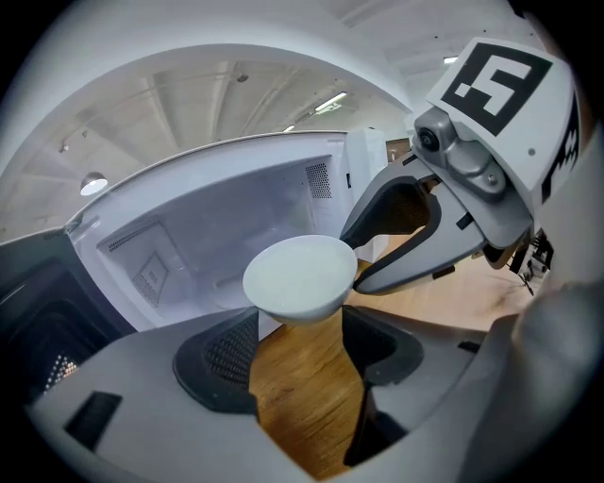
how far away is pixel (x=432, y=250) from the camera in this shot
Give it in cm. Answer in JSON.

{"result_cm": 6.6}

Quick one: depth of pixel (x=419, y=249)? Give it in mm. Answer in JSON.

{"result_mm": 73}

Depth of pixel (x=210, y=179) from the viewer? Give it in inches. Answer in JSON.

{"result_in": 4.1}

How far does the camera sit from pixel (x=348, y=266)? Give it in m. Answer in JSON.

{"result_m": 0.106}

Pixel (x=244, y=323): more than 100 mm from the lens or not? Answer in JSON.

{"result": false}

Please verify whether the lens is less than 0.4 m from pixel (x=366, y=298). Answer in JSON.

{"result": true}

